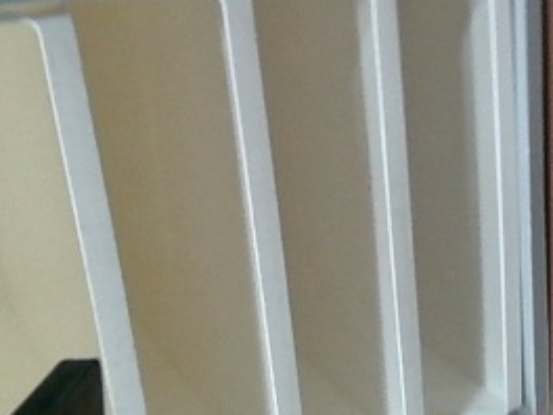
Seen from the camera, of the surface at (367, 7) and the surface at (447, 384) the further one is the surface at (447, 384).
Seen from the camera, of the surface at (507, 411) and the surface at (468, 28) the further one is the surface at (507, 411).
Seen from the camera, of the surface at (143, 407) and the surface at (455, 271) the further one is the surface at (455, 271).
The surface at (468, 53) lies at roughly thirty-nine centimetres from the camera.
The segment joining the surface at (507, 411) and the surface at (468, 28) has a length of twenty-one centimetres.
The straight-line distance between the surface at (468, 53) and the surface at (367, 7) is eight centimetres.
From the surface at (447, 384) to the surface at (455, 271) it is seven centimetres.
